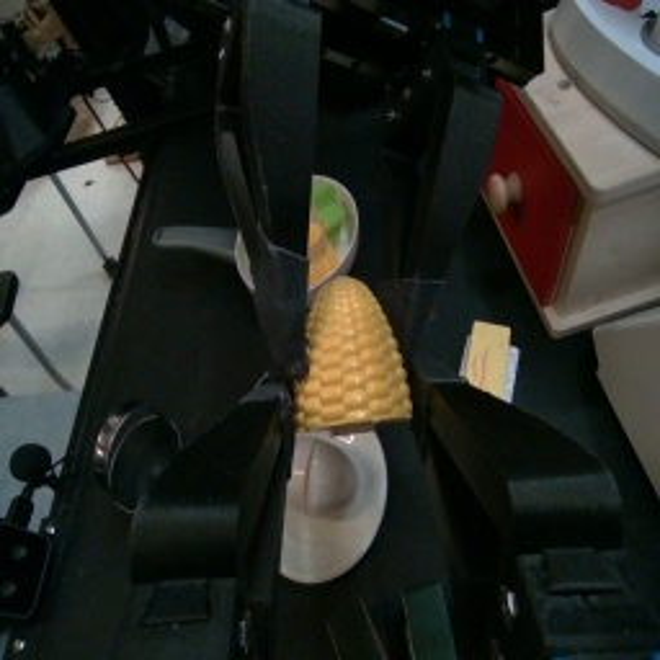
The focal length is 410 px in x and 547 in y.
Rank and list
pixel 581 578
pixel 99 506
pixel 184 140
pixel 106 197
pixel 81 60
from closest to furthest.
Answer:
1. pixel 581 578
2. pixel 99 506
3. pixel 184 140
4. pixel 81 60
5. pixel 106 197

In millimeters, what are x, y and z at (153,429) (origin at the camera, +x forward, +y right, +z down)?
(291, -129, 55)

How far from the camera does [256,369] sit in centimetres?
34.2

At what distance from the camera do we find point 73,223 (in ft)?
5.842

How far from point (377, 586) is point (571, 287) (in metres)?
0.199

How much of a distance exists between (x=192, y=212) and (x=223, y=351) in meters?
0.171

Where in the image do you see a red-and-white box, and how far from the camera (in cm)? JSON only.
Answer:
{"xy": [599, 150], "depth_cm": 23.1}

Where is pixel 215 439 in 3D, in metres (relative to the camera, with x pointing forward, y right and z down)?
(0.094, -0.027, 0.019)

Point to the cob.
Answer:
(351, 357)

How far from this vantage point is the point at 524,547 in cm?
7.1

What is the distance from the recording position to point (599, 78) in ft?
0.790

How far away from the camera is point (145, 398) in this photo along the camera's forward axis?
350 millimetres

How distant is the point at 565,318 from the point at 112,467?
0.328m

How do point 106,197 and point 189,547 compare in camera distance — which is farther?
point 106,197

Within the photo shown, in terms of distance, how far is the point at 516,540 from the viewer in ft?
0.236

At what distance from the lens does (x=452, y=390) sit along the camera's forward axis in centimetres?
11.0

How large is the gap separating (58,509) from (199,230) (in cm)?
21.2

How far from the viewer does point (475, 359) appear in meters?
0.274

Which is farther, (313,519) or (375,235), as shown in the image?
(375,235)
